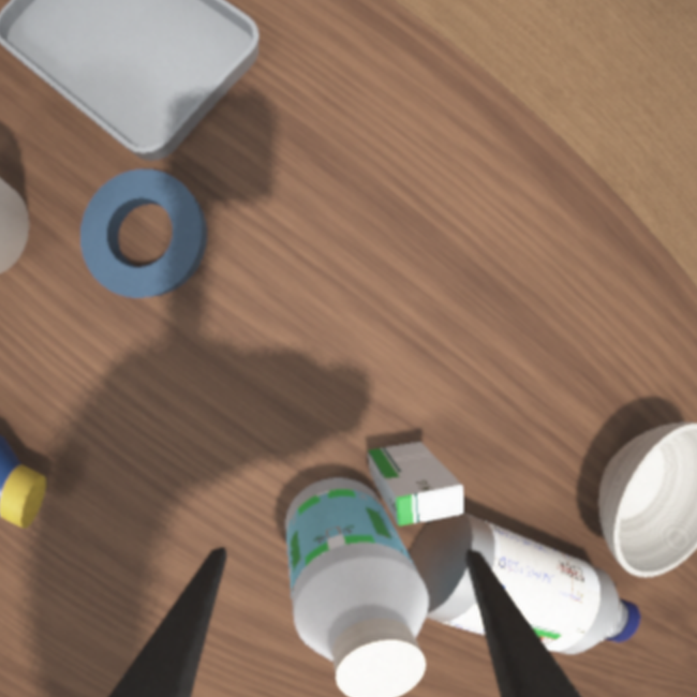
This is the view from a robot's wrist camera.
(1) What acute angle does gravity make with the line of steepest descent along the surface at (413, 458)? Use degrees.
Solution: 0°
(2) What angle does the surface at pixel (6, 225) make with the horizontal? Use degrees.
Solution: 81°
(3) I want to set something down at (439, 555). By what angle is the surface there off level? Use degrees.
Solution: 90°
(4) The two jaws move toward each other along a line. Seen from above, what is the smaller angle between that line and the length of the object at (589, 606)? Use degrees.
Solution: 30°
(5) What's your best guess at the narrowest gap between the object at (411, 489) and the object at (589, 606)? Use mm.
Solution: 24 mm
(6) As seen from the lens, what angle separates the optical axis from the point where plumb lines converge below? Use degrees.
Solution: 11°
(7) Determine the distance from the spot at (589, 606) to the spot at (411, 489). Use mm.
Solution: 139 mm
